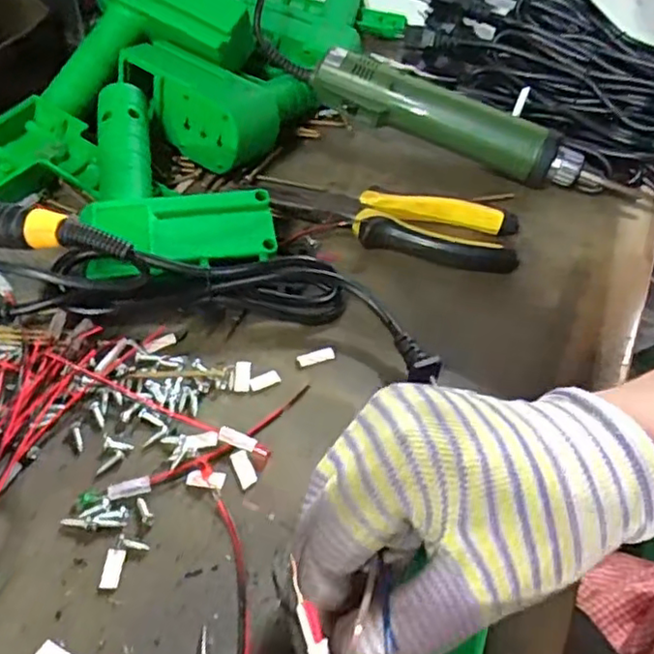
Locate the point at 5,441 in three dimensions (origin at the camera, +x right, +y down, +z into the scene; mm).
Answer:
(-152, 54, 295)

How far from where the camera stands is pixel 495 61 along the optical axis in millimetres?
529

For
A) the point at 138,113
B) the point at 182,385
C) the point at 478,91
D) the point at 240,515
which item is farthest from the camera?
the point at 478,91

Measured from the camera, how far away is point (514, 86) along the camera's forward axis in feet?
1.707

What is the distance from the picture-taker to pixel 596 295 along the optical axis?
1.299ft

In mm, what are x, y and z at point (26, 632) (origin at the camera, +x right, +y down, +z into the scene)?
(-118, 119, 250)

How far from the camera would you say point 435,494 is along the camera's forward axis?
0.200 meters

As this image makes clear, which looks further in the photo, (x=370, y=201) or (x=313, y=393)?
(x=370, y=201)

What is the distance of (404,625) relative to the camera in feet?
0.660

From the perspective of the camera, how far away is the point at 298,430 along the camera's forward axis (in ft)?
1.039

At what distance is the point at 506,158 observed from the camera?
1.520ft

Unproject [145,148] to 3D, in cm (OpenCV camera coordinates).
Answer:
(-11.7, -11.5, 39.4)

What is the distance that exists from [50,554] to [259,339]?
0.483ft

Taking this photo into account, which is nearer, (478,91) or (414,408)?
(414,408)

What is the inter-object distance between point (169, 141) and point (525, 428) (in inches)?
12.95

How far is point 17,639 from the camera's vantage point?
0.814 feet

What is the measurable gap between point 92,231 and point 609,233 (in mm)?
347

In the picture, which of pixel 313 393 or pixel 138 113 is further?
pixel 138 113

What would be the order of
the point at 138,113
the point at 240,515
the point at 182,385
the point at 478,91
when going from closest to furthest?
the point at 240,515
the point at 182,385
the point at 138,113
the point at 478,91

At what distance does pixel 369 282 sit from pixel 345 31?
249 mm

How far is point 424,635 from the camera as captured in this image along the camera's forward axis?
202mm

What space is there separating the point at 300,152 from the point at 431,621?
0.363m
